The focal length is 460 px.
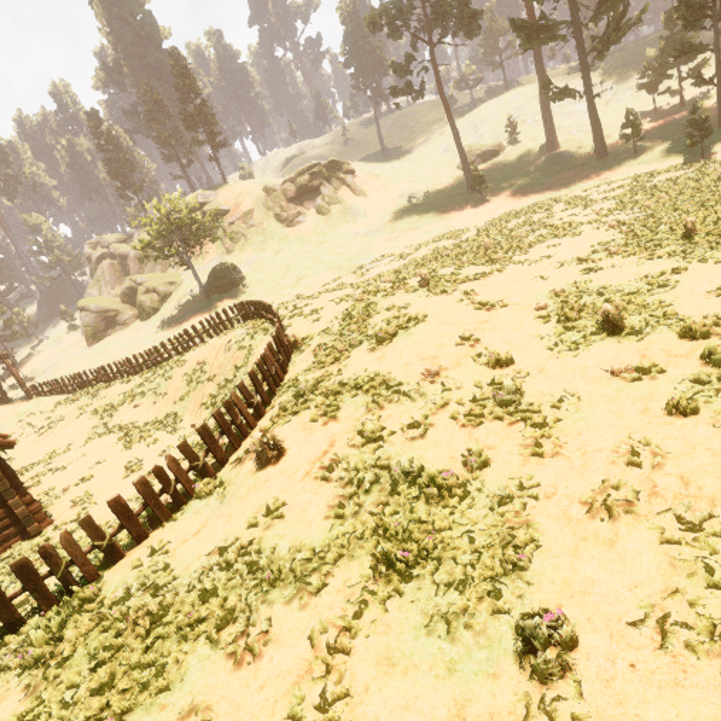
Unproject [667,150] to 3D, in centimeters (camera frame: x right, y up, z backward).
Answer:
(2402, 1641, -3412)

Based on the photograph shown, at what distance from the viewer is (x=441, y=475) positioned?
8.19m

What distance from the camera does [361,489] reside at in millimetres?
8697

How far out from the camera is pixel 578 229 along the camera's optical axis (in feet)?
76.5

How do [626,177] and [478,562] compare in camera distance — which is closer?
[478,562]

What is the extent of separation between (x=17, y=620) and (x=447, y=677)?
8651 mm

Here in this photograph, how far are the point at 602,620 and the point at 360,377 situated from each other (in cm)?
790

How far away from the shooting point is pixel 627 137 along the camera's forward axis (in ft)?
123

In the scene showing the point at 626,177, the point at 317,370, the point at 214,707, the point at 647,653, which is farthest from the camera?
the point at 626,177

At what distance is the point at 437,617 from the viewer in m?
5.81

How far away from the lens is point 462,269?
20.0 metres

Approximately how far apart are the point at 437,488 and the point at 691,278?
33.8 feet

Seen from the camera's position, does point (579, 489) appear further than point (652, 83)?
No

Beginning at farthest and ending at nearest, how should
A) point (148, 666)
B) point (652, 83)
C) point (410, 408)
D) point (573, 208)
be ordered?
point (652, 83)
point (573, 208)
point (410, 408)
point (148, 666)

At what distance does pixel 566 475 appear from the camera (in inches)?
286

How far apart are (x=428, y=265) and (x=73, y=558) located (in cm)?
2411

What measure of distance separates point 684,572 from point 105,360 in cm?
4281

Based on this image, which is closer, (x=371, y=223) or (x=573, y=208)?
(x=573, y=208)

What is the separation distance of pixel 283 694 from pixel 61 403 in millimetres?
31598

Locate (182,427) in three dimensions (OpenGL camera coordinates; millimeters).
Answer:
(-8446, -3218, -22396)

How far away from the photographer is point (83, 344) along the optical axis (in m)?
59.9

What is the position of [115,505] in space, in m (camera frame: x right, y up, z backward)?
(-5.14, -3.08, -9.97)

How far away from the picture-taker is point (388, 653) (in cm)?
574
